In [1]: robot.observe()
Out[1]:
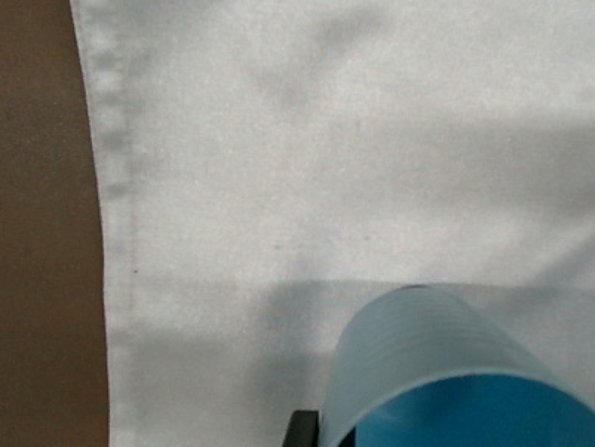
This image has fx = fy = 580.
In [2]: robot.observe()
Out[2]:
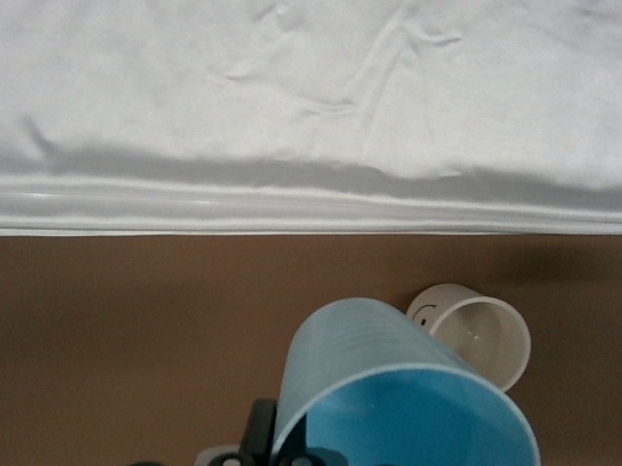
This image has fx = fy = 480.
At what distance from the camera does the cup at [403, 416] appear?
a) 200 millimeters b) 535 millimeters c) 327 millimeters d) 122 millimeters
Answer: a) 200 millimeters
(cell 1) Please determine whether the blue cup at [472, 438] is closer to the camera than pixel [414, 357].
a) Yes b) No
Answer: b) No
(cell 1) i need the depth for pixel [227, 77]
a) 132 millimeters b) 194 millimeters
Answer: b) 194 millimeters
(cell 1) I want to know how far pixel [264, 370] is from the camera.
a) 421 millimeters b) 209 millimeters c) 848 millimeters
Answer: b) 209 millimeters
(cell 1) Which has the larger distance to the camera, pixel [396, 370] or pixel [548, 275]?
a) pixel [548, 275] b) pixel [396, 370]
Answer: a) pixel [548, 275]
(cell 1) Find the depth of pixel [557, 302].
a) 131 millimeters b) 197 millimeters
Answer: b) 197 millimeters
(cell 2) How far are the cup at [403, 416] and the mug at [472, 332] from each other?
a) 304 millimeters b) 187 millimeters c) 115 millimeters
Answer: a) 304 millimeters
